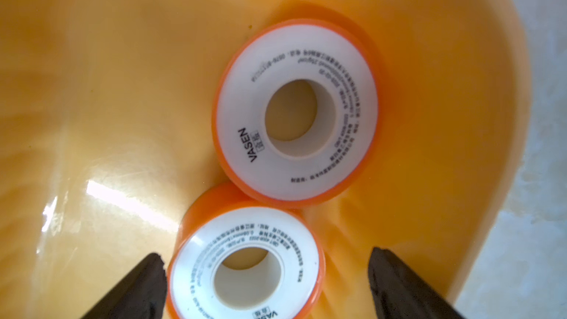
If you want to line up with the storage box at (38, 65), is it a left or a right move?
Left
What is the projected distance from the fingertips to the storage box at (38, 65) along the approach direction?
1.3 inches
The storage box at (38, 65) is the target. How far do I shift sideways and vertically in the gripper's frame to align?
3.6 inches to the left, then 2.5 inches up
